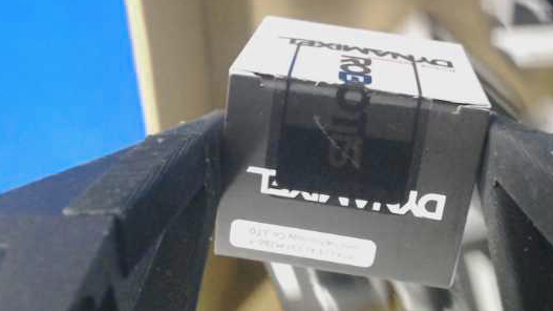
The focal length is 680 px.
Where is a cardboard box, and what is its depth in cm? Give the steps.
Pixel: (355, 126)
Opposite edges: (225, 132), (476, 169)
Apparent size = sqrt((476 - 225)^2 + (169 - 132)^2) = 254 px
Physical size: about 5.4 cm
Depth = focal length * physical size / apparent size = 680 * 5.4 / 254 = 14.5 cm
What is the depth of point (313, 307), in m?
0.33
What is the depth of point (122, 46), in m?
0.35
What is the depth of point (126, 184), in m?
0.10
